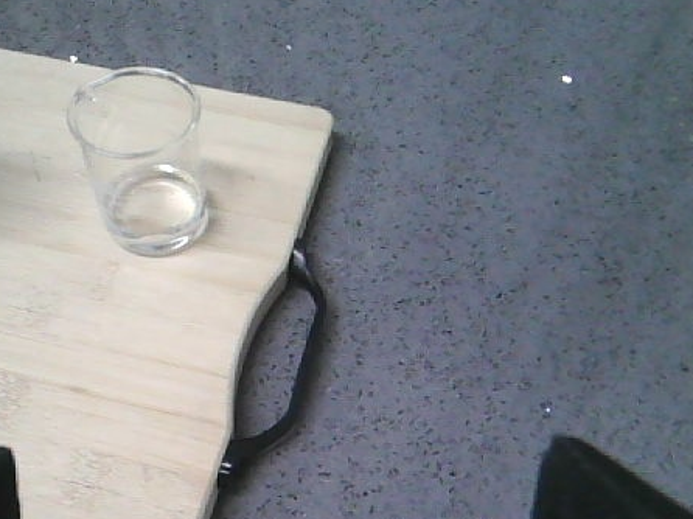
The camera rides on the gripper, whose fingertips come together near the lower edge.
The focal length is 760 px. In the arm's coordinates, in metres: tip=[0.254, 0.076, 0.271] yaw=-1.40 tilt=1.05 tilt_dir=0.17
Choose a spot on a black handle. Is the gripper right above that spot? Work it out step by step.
Black handle: at (244, 449)
Going straight down, the gripper lands: below the image
Error right in the image: about -0.017 m
Error up in the image: about 0.079 m
Image right, in the arm's axes = (cos(yaw), sin(yaw)) = (cos(-1.40), sin(-1.40)) = (0.170, -0.985)
Image up, in the arm's axes = (-sin(yaw), cos(yaw)) = (0.985, 0.170)
Move = error right * image right + error up * image up = -0.017 * (0.170, -0.985) + 0.079 * (0.985, 0.170) = (0.075, 0.030) m
Goal = tip + move = (0.254, 0.076) + (0.075, 0.030) = (0.329, 0.106) m
Distance to move = sqrt(0.075^2 + 0.030^2) = 0.081 m
Lined up (within 0.02 m)? 0.081 >= 0.02, so no
